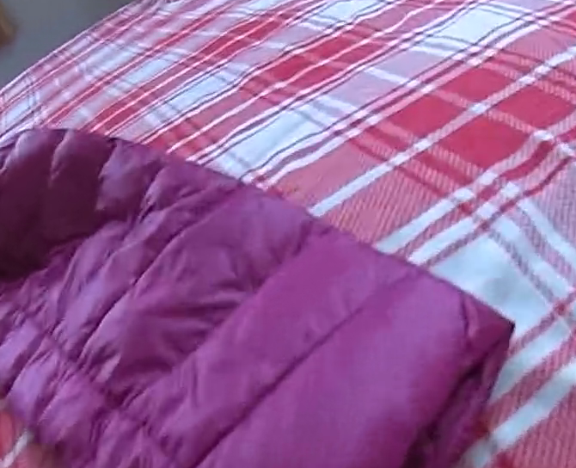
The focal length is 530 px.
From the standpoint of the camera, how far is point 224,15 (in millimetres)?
608

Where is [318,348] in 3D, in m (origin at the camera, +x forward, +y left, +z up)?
(0.133, -0.008, -0.030)

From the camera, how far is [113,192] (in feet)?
0.794

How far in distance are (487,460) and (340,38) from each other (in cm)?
33.8

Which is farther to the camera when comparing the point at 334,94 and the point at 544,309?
the point at 334,94

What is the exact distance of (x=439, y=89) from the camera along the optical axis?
0.866ft

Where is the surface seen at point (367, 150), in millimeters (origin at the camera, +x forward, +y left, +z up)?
(243, -37, 40)

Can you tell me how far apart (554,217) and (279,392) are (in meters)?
0.117

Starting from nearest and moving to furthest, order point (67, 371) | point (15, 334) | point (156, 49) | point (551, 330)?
point (551, 330) → point (67, 371) → point (15, 334) → point (156, 49)

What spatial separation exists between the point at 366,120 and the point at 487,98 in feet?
0.205

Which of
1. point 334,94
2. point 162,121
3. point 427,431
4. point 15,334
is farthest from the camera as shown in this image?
point 162,121

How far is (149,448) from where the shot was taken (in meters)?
0.130

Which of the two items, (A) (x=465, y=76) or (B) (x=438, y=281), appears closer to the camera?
(B) (x=438, y=281)

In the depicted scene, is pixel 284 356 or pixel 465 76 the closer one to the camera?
pixel 284 356

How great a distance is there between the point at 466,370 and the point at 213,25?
56.6 centimetres

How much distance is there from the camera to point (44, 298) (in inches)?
9.52

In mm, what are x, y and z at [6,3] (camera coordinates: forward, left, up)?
(1791, 1110, 1019)

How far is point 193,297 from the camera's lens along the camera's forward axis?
17.0 cm

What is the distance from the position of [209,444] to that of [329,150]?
0.557ft

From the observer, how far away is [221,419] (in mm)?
127

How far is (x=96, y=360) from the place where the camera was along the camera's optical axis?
6.73 inches

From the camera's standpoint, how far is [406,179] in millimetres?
214

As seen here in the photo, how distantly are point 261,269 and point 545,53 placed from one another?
213 millimetres
